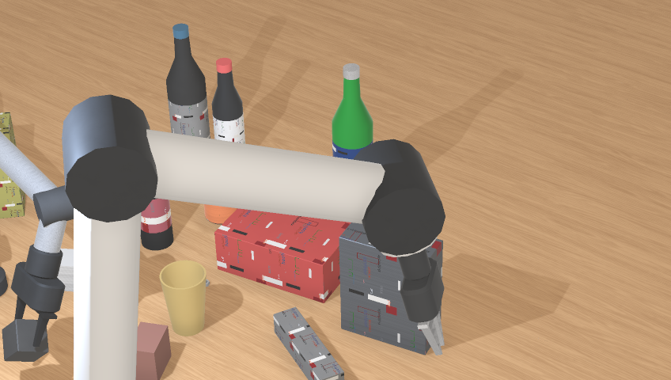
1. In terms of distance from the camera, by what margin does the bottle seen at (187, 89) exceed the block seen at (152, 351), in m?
0.43 m.
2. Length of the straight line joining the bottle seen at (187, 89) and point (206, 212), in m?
0.24 m.
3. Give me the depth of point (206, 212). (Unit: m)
2.65 m.
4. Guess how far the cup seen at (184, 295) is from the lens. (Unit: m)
2.33 m.
